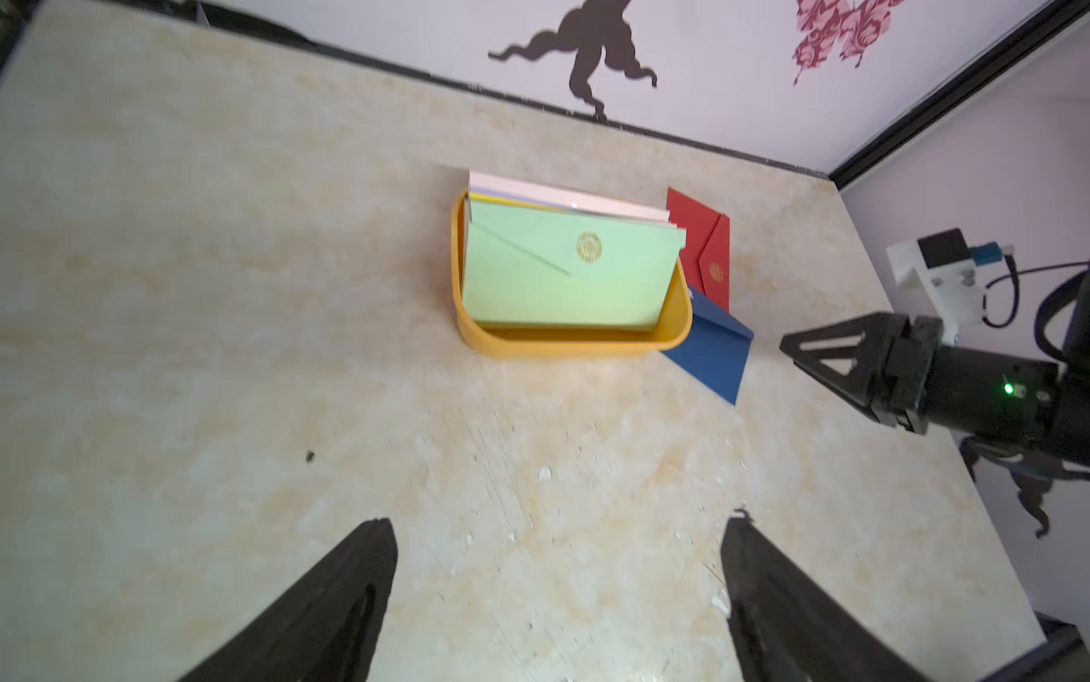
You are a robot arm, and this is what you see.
Side to side, the width of the light green envelope is about 10 centimeters.
The camera sees the light green envelope at a depth of 36 centimeters.
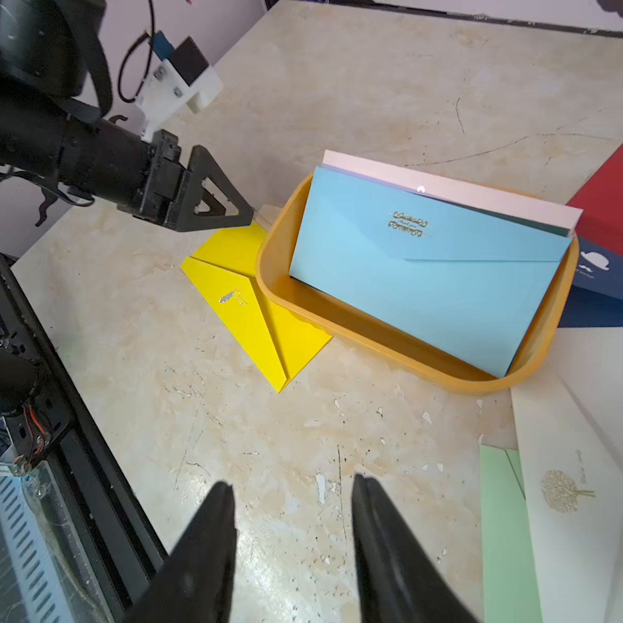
The camera sees the light blue paper envelope at a depth of 29 centimeters.
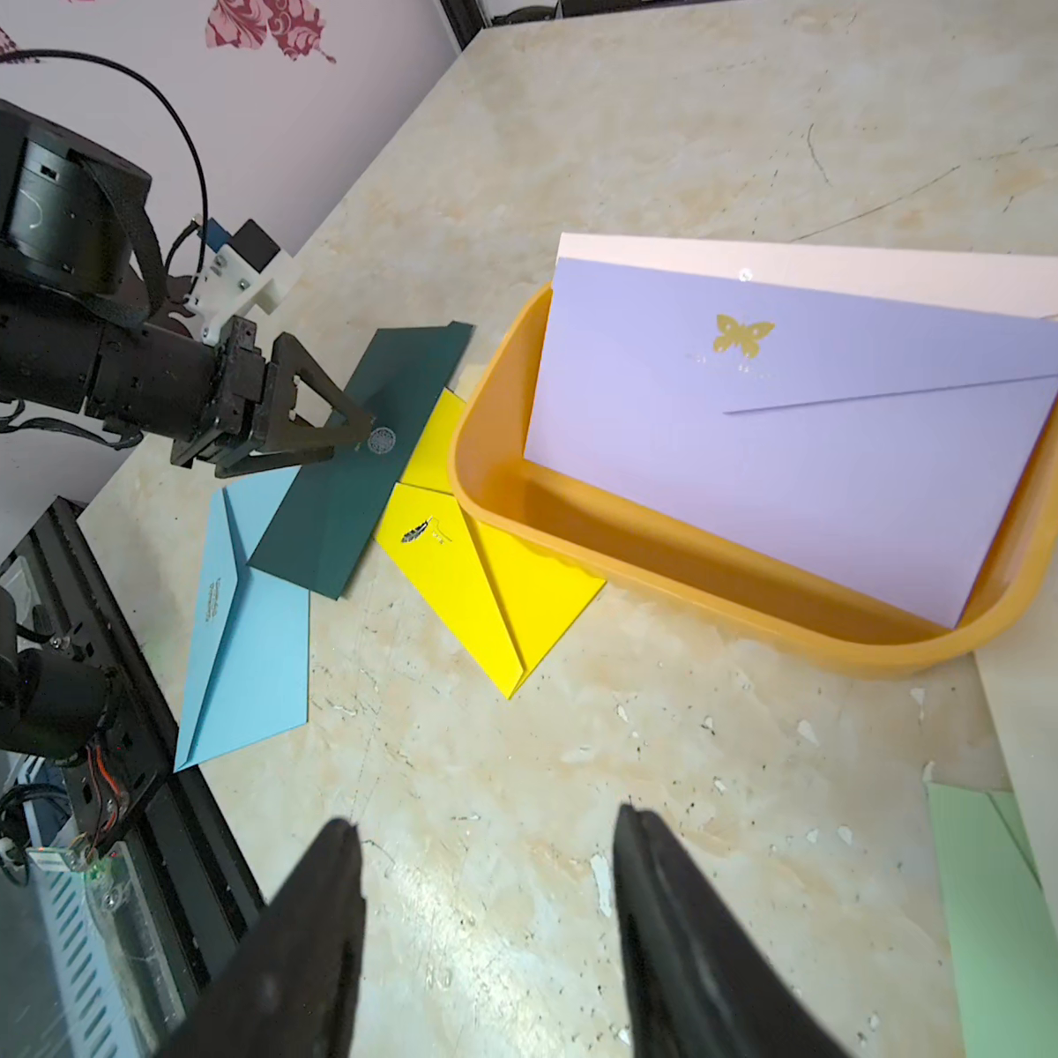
The camera sees the lilac envelope at a depth of 25 centimeters.
